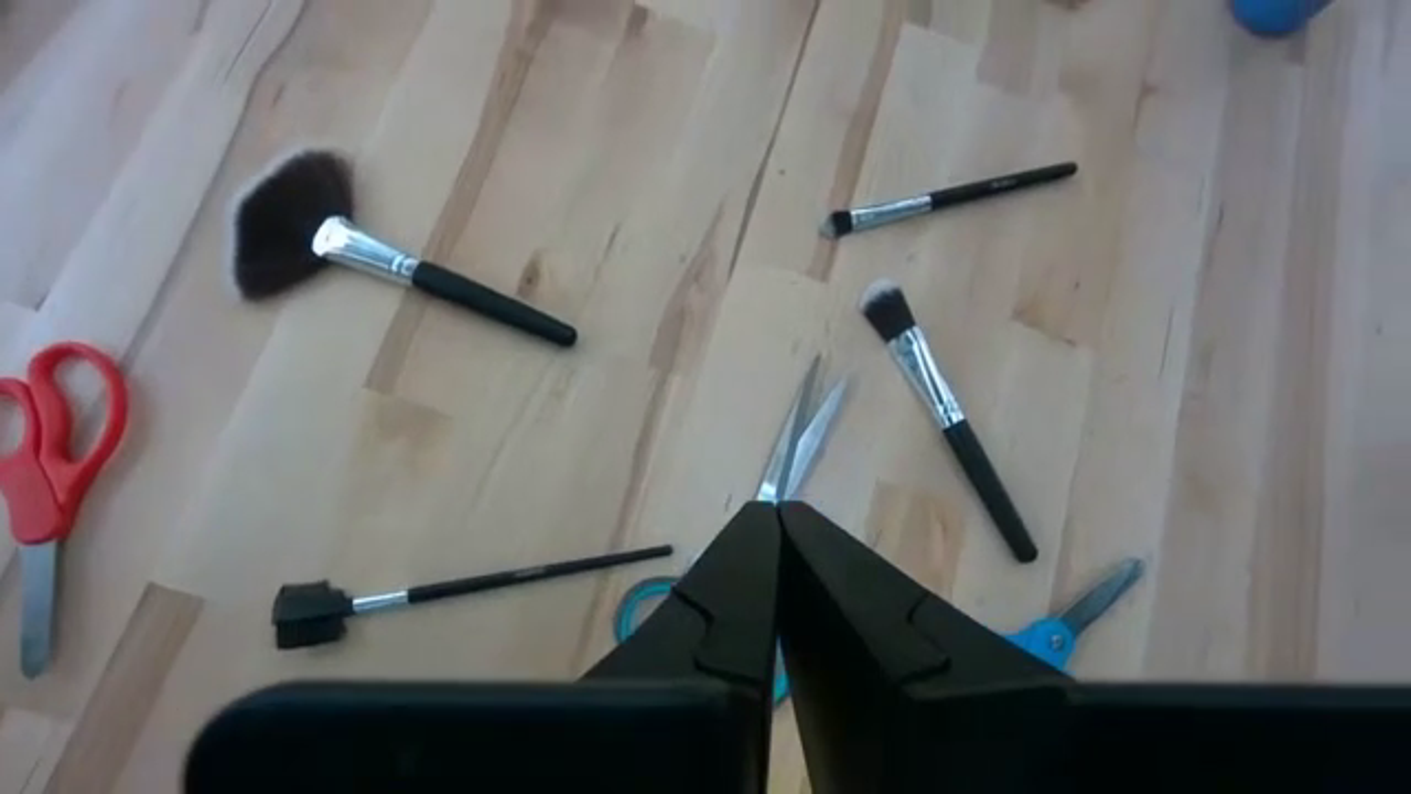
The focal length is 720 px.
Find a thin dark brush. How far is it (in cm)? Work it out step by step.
Location: (292, 199)
Opposite edges: (292, 157), (292, 285)
Size in pixels = 285 − 157 = 128 px
Physical size ≈ 5.6 cm
Distance from the camera = focal length × physical size / size in pixels = 720 × 5.6 / 128 = 31.5 cm
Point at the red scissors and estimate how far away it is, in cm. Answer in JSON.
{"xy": [47, 481], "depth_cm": 26.8}
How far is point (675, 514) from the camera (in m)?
0.297
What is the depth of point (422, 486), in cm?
28.9
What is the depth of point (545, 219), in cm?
32.0
